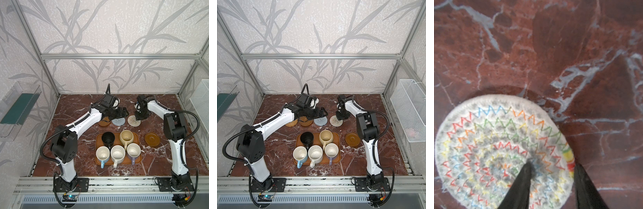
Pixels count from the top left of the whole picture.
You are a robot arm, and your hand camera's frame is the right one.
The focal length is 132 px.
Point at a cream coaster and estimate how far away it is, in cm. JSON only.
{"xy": [500, 150], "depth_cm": 9.3}
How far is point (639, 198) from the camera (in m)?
0.10
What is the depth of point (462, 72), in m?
0.09
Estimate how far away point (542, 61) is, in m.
0.08
